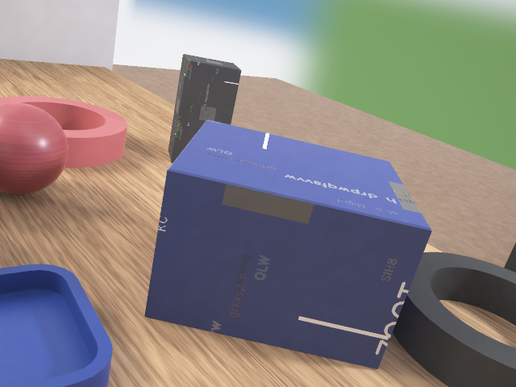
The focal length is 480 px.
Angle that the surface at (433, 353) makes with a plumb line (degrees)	0
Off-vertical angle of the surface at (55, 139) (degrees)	27
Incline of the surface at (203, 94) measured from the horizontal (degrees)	90
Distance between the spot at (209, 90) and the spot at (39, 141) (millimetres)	157
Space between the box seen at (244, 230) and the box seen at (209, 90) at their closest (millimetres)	123
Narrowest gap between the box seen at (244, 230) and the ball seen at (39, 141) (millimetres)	84
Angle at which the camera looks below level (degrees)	21
